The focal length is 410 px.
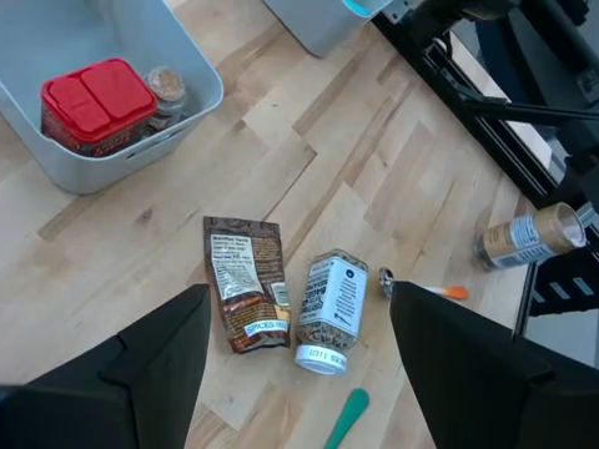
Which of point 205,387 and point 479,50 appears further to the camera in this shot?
point 479,50

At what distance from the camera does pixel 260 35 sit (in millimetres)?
479

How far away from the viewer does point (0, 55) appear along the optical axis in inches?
12.05

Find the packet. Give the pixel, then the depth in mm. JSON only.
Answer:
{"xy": [245, 286], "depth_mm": 347}

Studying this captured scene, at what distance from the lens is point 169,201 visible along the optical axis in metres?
0.348

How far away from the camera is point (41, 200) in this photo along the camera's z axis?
0.954 ft

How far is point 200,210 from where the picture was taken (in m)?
0.363

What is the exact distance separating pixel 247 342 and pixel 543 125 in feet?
1.810

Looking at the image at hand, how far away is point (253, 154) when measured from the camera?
0.417 metres

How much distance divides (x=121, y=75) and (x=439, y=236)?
426 mm

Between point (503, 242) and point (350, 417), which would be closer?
point (350, 417)

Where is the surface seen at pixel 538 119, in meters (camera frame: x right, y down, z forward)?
(0.346, -0.153, 0.614)

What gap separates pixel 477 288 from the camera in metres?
0.550

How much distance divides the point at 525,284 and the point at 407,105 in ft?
1.037

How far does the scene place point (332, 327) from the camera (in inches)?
13.76

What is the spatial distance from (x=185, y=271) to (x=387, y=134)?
1.127ft

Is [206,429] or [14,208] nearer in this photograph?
[14,208]

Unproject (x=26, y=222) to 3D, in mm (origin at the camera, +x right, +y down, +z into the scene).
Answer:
(-201, -1, 280)
